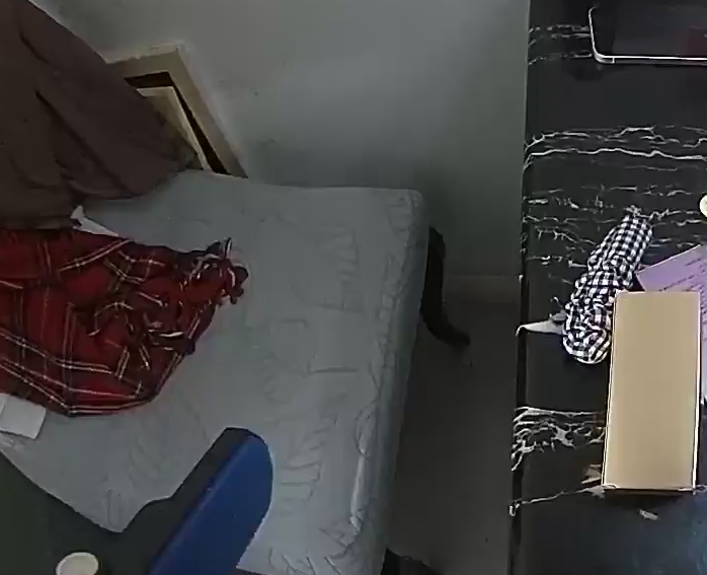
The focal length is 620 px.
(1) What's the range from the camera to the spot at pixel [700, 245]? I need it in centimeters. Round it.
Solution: It's 32 centimeters away.
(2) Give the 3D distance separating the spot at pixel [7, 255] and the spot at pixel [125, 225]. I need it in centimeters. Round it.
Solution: They're about 18 centimeters apart.
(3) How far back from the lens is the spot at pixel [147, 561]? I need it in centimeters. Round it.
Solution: It's roughly 8 centimeters from the lens.
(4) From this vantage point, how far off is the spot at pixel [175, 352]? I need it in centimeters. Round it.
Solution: The camera is 73 centimeters from the spot at pixel [175, 352].
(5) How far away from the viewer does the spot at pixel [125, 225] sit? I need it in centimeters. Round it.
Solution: About 76 centimeters from the camera.
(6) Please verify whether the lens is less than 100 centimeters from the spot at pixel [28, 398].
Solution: Yes.
